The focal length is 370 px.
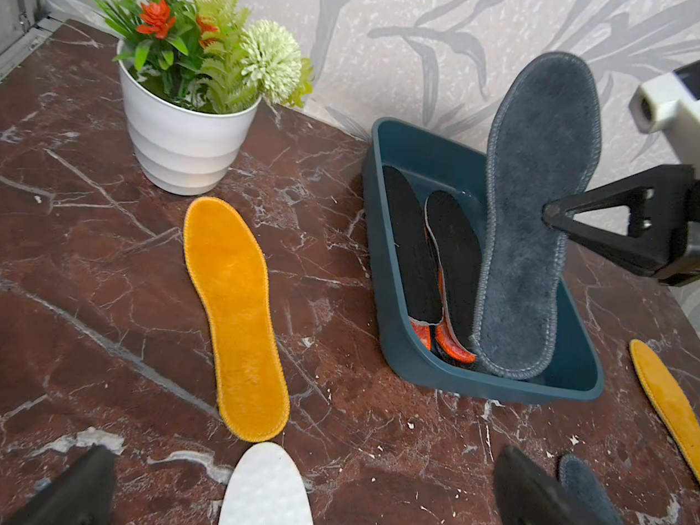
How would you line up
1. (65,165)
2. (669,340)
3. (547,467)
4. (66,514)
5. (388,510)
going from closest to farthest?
1. (66,514)
2. (388,510)
3. (65,165)
4. (547,467)
5. (669,340)

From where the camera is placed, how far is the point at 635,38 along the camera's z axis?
1.841 feet

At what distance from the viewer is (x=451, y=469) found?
0.364 meters

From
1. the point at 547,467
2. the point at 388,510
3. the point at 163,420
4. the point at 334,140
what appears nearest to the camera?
the point at 163,420

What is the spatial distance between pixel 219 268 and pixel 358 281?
0.159 m

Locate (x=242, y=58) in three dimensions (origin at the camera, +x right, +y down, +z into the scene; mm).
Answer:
(-93, -164, 308)

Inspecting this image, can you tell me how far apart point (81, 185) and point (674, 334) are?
90.8 cm

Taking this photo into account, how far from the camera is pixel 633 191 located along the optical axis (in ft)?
0.959

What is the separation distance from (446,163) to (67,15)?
57.7 cm

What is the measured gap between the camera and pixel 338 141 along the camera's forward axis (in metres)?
0.573

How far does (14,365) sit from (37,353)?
0.015 m

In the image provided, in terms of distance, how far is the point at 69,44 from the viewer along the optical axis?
42.8 cm

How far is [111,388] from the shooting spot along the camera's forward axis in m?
0.264

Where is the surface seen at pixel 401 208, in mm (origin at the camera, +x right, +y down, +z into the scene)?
(63, -65, 491)

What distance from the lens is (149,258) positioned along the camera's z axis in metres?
0.331

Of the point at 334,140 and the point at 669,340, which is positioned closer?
the point at 334,140

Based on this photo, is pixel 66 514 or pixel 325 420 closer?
pixel 66 514

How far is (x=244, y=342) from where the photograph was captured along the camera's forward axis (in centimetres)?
32.6

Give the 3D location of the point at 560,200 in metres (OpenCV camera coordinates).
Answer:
(0.163, -0.046, 0.315)

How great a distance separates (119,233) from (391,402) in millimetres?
301

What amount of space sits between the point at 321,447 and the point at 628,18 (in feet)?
2.099

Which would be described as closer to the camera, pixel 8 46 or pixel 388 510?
pixel 388 510

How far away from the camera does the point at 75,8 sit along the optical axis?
473 mm
